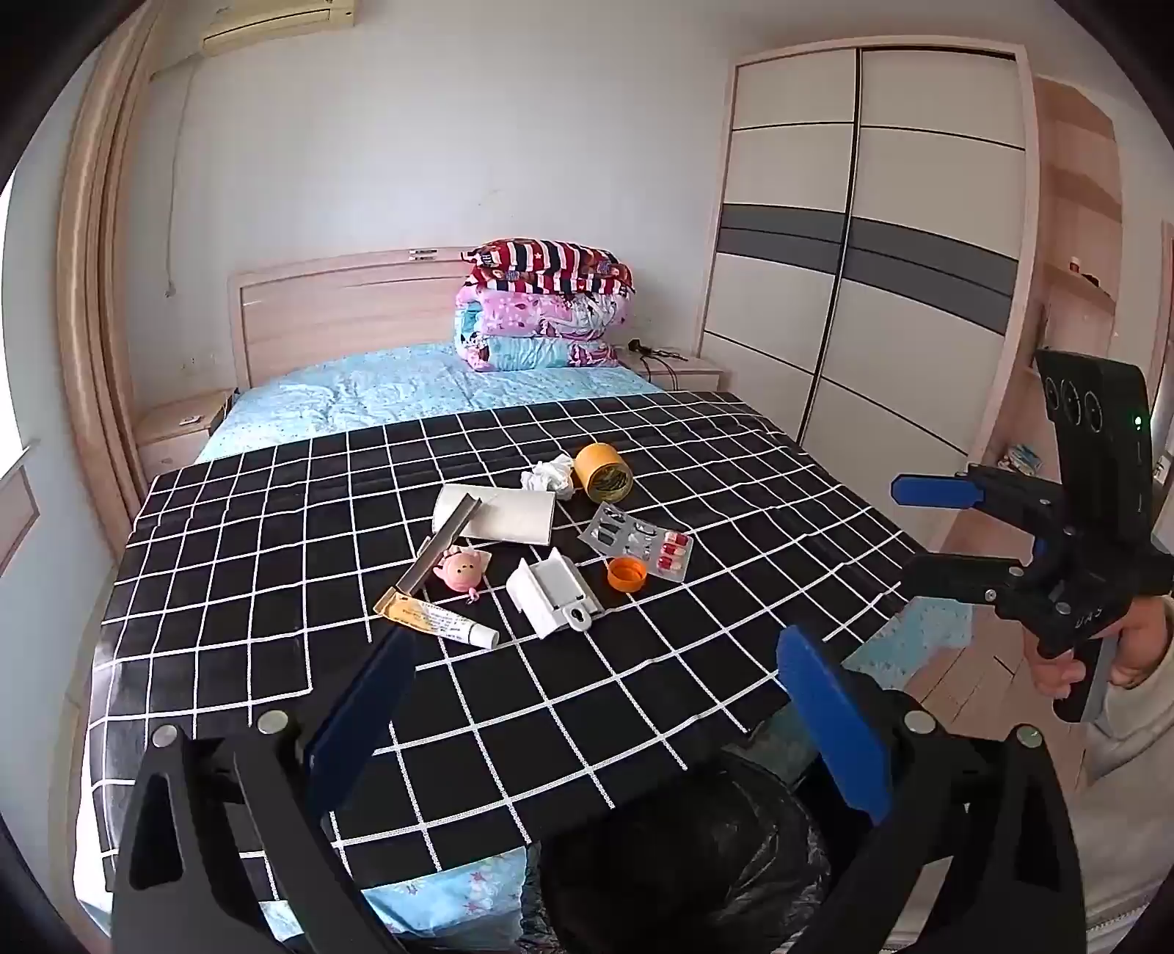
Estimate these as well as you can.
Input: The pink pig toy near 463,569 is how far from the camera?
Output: 0.310m.
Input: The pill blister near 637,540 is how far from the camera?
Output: 0.388m.
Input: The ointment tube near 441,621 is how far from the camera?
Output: 0.284m.
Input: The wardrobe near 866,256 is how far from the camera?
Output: 1.447m.
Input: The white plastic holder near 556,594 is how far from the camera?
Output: 0.306m.
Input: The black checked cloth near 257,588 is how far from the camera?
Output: 0.278m.
